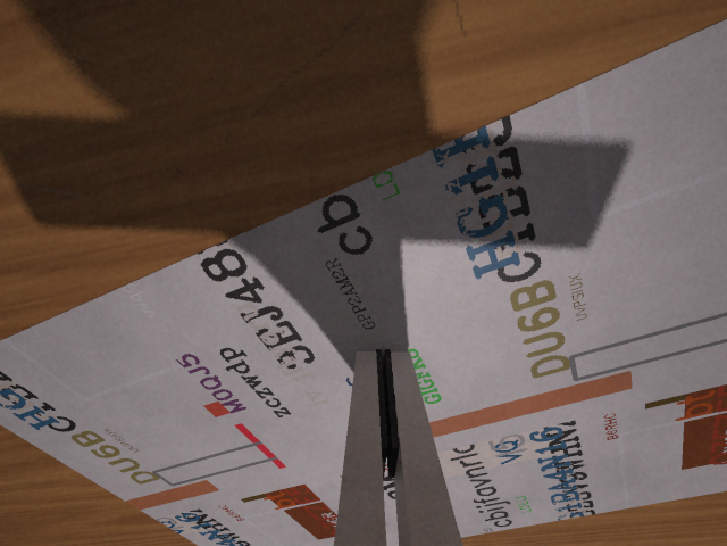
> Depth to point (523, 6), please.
7.1 cm
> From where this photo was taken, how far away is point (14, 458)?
16.2 cm
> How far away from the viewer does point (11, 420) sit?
14.6 cm
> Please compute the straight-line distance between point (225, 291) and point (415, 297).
5.8 cm
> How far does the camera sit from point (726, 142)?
8.5 cm
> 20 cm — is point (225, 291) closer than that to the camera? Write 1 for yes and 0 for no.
1
